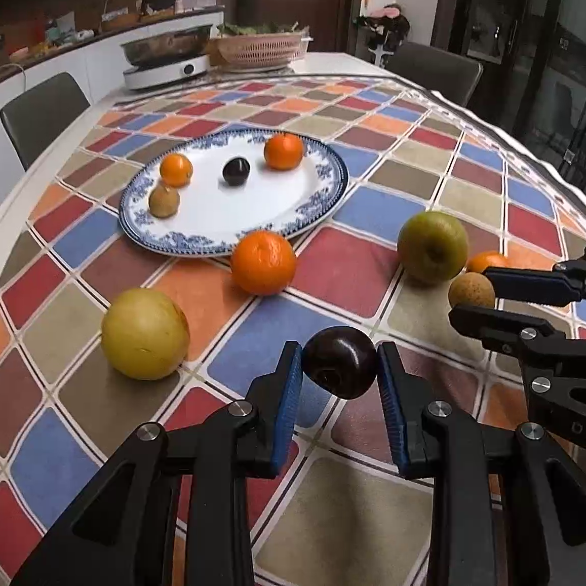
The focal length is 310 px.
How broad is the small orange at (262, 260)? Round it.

Approx. 4 cm

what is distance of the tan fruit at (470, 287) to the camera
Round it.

Approx. 16 cm

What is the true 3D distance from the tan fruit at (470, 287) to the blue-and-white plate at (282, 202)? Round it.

Approx. 17 cm

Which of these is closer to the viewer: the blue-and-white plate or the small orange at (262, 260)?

The small orange

